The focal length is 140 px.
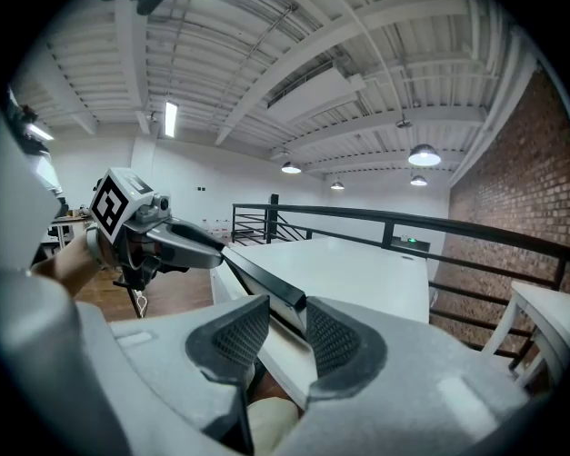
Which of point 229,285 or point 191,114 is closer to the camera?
point 229,285

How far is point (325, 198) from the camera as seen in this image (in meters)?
6.37

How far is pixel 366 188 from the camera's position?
530.3cm

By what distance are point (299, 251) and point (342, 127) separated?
330.9 centimetres

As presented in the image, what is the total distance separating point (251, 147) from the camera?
409.7cm

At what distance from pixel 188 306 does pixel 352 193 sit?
21.452 ft

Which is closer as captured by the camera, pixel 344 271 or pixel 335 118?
pixel 344 271

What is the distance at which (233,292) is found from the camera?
0.25 metres

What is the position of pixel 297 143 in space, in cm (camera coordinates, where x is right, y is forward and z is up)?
(35.6, 355.0, 239.5)

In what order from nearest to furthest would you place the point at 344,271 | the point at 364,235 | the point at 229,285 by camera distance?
the point at 229,285
the point at 344,271
the point at 364,235

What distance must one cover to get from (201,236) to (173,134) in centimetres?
342.5

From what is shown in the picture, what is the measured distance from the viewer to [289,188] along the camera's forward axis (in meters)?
5.30

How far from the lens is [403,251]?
2.316 feet

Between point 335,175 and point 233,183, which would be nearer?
point 233,183

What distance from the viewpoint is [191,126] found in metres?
2.75

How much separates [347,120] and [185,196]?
4432 millimetres

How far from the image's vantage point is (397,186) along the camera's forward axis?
4463mm

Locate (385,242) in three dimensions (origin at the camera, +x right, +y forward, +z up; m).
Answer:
(0.684, 0.807, -0.096)

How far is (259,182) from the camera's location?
14.757 feet

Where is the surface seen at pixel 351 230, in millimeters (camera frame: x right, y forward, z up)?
(2751, 5369, -95)

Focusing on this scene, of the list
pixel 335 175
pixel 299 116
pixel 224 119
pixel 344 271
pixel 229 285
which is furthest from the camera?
pixel 335 175

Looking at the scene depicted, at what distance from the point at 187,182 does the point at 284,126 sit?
115.23 inches

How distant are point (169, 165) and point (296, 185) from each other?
4.43 meters
